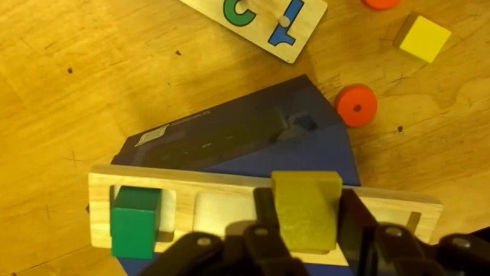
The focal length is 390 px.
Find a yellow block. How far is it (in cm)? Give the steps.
Location: (308, 191)
Edge pixels: (306, 171), (306, 251)
Span in the image = 251 − 171 = 80 px
True span ≈ 3.4 cm
Depth = focal length × true span / span in the image = 390 × 3.4 / 80 = 16.6 cm
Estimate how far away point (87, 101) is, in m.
0.341
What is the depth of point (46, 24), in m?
0.312
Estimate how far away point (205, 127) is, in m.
0.303
